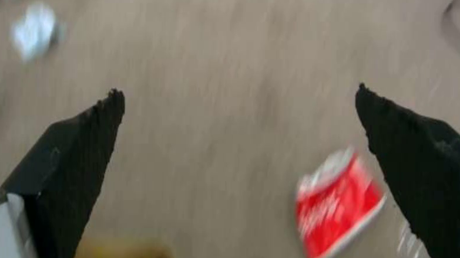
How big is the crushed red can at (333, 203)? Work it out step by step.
Actual span ≈ 14.8 cm
Endpoints: (299, 232), (369, 174)
Span in pixels = √((369 - 299)² + (232 - 174)²) = 91 px
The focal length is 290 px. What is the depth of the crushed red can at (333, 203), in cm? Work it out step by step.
Distance = focal length · actual span / span in pixels = 290 · 14.8 / 91 = 47.2 cm
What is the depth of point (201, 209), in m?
0.501
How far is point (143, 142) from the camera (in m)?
0.568
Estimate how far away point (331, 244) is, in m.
0.450
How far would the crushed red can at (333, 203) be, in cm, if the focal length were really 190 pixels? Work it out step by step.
Distance = focal length · actual span / span in pixels = 190 · 14.8 / 91 = 30.9 cm
